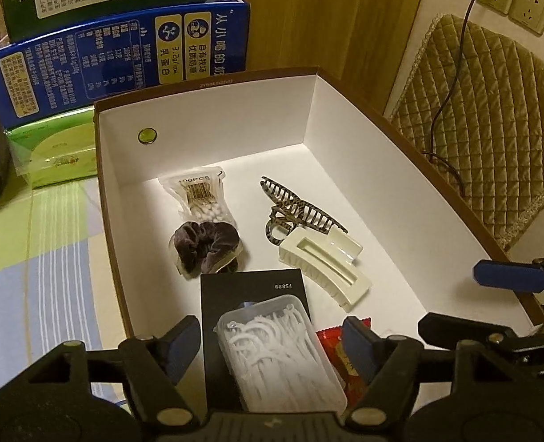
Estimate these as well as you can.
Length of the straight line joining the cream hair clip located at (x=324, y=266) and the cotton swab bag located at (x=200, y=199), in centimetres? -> About 13.4 cm
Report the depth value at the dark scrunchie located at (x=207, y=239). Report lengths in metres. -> About 0.281 m
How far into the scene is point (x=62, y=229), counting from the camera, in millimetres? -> About 311 mm
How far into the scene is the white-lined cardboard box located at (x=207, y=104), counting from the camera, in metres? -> About 0.325 m
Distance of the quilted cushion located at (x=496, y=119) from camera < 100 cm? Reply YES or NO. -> YES
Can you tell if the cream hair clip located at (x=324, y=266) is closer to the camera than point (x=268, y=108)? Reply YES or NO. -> YES
